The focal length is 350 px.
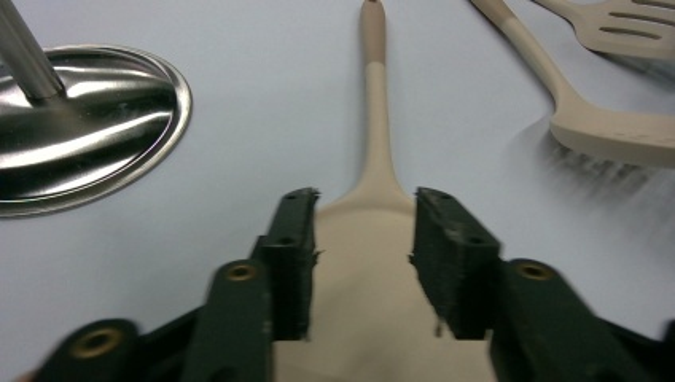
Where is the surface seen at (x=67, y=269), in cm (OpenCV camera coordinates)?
(-11.9, 3.5, 15.1)

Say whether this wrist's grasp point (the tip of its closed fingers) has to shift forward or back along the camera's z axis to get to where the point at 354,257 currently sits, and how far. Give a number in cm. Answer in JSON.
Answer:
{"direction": "forward", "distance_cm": 5.8}

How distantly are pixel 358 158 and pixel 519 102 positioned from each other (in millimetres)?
150

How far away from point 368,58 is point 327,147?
103 mm

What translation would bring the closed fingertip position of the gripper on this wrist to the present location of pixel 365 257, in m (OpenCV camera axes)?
(0.005, 0.025, 0.058)

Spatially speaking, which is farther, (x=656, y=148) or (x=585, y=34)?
(x=585, y=34)

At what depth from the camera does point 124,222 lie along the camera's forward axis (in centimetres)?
16.9

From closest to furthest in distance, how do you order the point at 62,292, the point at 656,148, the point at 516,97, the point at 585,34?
the point at 62,292 → the point at 656,148 → the point at 516,97 → the point at 585,34

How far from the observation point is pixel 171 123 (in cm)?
20.9

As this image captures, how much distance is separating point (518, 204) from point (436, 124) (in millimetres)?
76

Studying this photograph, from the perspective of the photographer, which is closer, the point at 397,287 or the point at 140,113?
the point at 397,287

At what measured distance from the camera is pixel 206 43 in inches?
10.70

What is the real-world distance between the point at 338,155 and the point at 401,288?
3.53 inches

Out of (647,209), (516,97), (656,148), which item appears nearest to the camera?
(656,148)

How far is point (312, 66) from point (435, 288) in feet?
0.740

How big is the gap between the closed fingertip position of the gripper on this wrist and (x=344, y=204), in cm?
7.7

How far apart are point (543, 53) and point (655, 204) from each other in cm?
15.1

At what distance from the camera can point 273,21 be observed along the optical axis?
0.305 metres

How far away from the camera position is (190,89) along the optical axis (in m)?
0.236

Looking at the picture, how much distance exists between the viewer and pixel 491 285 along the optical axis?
7.2 cm

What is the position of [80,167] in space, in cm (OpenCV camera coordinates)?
(-13.2, -1.2, 17.7)

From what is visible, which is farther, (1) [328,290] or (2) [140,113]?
(2) [140,113]

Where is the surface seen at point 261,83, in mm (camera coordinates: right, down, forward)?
(-54, -78, 249)

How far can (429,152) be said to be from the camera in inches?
8.83

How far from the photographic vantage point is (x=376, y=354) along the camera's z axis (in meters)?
0.144

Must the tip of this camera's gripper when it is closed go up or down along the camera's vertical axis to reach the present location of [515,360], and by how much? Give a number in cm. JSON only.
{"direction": "down", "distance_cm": 2.2}

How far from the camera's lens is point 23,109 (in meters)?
0.186
